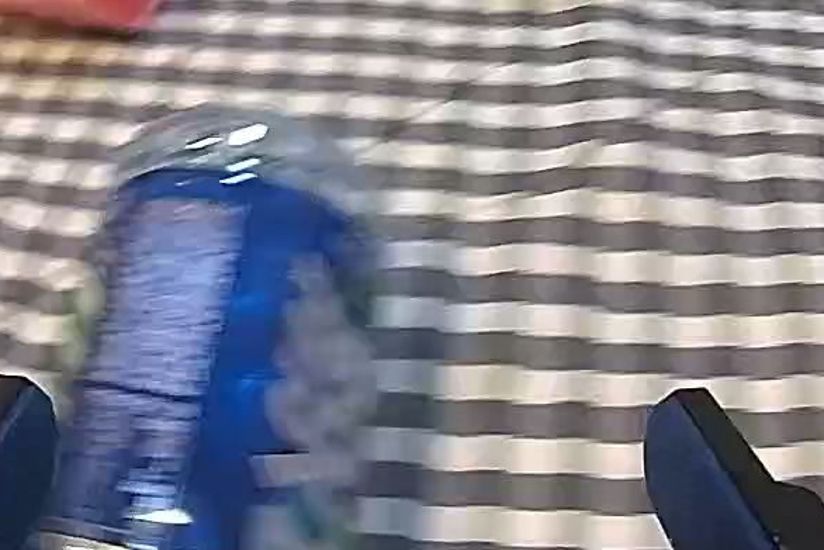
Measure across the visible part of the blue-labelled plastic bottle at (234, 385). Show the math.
True size: about 6.2 cm
Endpoints: (75, 344), (370, 421)
Size in pixels = sqrt((370 - 75)^2 + (421 - 344)^2) = 305 px
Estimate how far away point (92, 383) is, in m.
0.15
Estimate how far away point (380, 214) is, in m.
0.26
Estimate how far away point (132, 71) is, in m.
0.31
